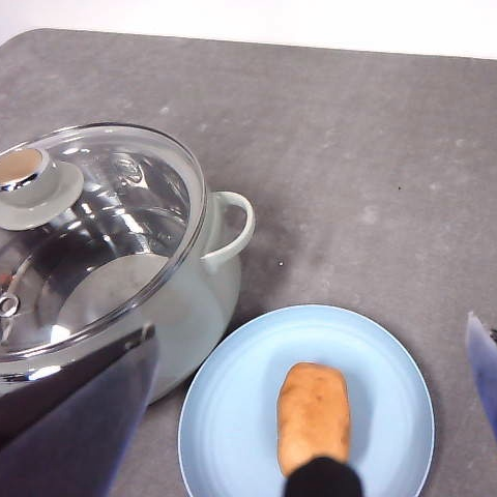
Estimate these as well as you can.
<question>What side-to-side motion aligns the claw with the lid near 90,212 in centimeters? Round it. Number only. Use signs: + is right.</question>
<answer>-22</answer>
<question>Looking at this frame, how far are the fingertips from the plate near 232,470 in centimeters? Round it. Number only.</question>
<answer>28</answer>
<question>Teleop check — nudging the hand 41 cm forward, would it still be short of the lid near 90,212?</question>
<answer>no</answer>
